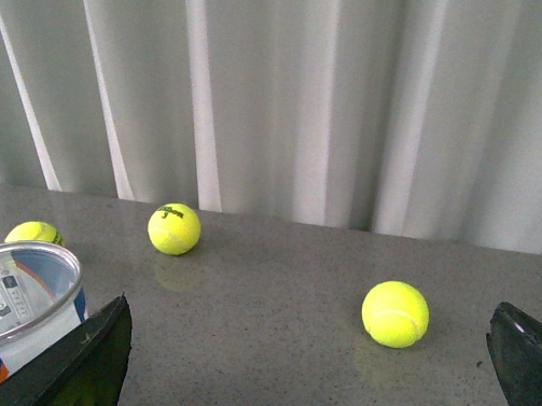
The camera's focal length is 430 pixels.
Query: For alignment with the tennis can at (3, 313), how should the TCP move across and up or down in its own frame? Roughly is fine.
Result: left 161 millimetres, down 103 millimetres
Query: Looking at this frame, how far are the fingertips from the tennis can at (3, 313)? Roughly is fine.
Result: 219 millimetres
